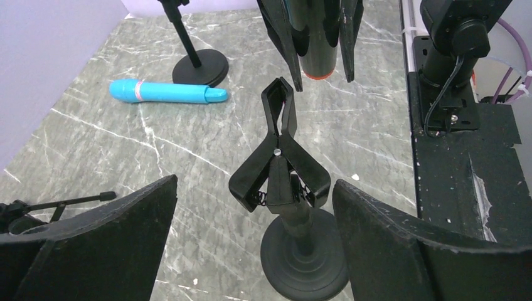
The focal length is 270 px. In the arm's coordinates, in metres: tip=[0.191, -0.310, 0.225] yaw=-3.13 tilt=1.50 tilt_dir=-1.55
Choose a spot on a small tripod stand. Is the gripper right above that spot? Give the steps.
Small tripod stand: at (302, 252)
Going straight down, the gripper lands at: (254, 183)
Error right in the picture ≈ 0.008 m
Error up in the picture ≈ 0.011 m (measured parallel to the ground, though from here the point appears below the landing spot)
Picture right, in the arm's axes = (cos(yaw), sin(yaw)) = (cos(-3.13), sin(-3.13)) = (-1.000, -0.012)
Picture up, in the arm's axes = (-sin(yaw), cos(yaw)) = (0.012, -1.000)
Move = error right × picture right + error up × picture up = 0.008 × (-1.000, -0.012) + 0.011 × (0.012, -1.000) = (-0.008, -0.011) m
Goal = tip + move = (0.191, -0.310) + (-0.008, -0.011) = (0.183, -0.321) m
Distance to move = √((-0.008)² + (-0.011)²) = 0.014 m
Lined up (within 0.02 m)? 0.014 < 0.02, so yes
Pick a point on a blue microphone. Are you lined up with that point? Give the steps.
Blue microphone: at (133, 91)
Going straight down, the gripper lands at: (254, 183)
Error right in the picture ≈ -0.281 m
Error up in the picture ≈ 0.310 m
Picture right, in the arm's axes = (cos(yaw), sin(yaw)) = (cos(-3.13), sin(-3.13)) = (-1.000, -0.012)
Picture up, in the arm's axes = (-sin(yaw), cos(yaw)) = (0.012, -1.000)
Move = error right × picture right + error up × picture up = -0.281 × (-1.000, -0.012) + 0.310 × (0.012, -1.000) = (0.285, -0.307) m
Goal = tip + move = (0.191, -0.310) + (0.285, -0.307) = (0.476, -0.617) m
Distance to move = √(0.285² + (-0.307)²) = 0.419 m
Lined up (within 0.02 m)? 0.419 ≥ 0.02, so no
